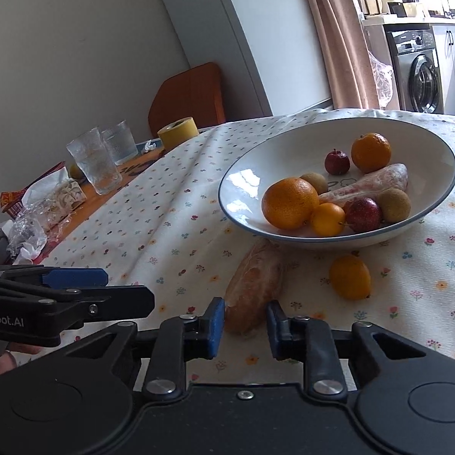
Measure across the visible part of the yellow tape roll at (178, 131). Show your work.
True size ~ 7.7 cm
Edges: (161, 141), (195, 123)
Size in pixels = sqrt((195 - 161)**2 + (141 - 123)**2) = 38 px
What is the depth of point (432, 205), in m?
0.142
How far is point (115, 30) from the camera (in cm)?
97.9
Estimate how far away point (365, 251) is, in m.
0.187
